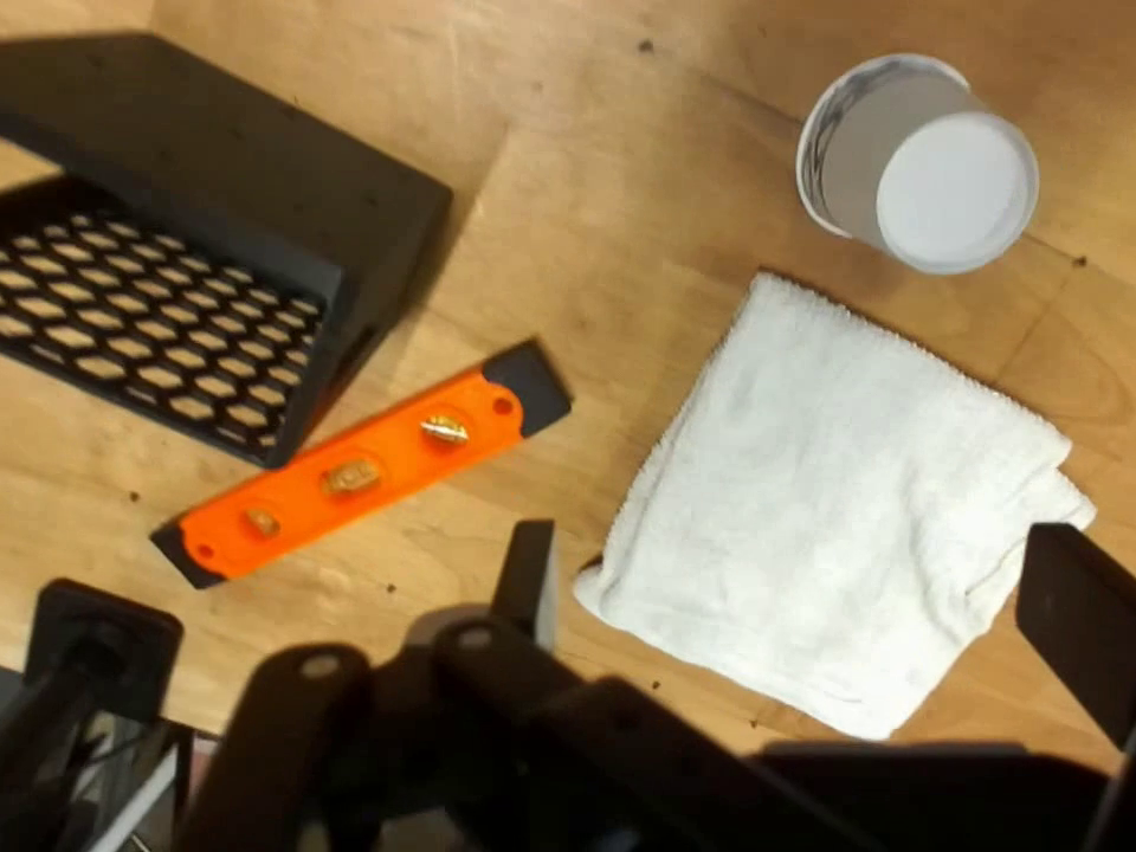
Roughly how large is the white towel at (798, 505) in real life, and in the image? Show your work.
Actual size ≈ 19.7 cm
Opposite edges: (668, 430), (993, 618)
Size in the image = √((993 - 668)² + (618 - 430)²) = 375 px
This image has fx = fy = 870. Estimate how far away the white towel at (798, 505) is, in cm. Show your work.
Depth = focal length · actual size / size in the image = 870 · 19.7 / 375 = 45.7 cm
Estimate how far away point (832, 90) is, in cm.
34.6
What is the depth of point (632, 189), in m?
0.38
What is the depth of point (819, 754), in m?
0.10
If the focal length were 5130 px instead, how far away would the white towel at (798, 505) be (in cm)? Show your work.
Depth = focal length · actual size / size in the image = 5130 · 19.7 / 375 = 269.5 cm
